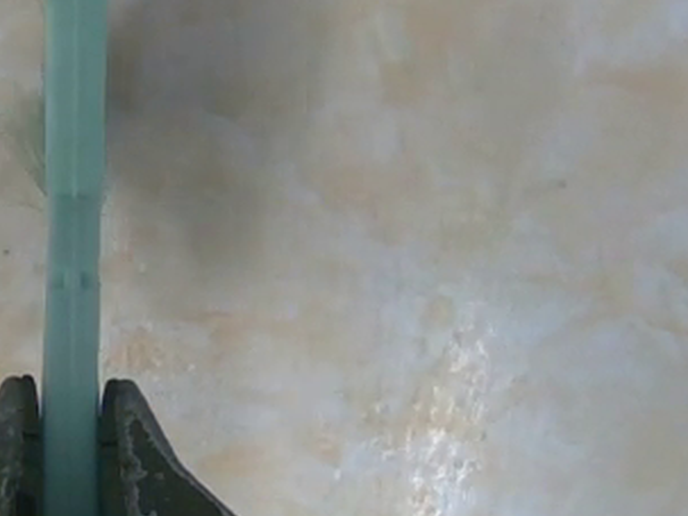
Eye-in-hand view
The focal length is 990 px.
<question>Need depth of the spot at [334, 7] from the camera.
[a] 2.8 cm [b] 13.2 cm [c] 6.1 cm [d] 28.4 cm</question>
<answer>d</answer>
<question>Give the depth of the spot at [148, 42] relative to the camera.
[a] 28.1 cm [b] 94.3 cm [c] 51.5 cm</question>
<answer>a</answer>
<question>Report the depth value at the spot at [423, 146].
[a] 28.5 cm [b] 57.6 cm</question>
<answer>a</answer>
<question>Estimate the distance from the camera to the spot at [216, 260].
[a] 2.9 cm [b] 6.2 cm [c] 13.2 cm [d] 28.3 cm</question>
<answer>d</answer>
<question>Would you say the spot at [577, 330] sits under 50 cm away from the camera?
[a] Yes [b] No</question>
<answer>a</answer>
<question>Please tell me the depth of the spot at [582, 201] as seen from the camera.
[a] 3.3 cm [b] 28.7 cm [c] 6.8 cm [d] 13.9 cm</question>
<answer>b</answer>
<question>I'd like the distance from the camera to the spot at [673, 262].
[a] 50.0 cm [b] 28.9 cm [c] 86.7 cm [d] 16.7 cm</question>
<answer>b</answer>
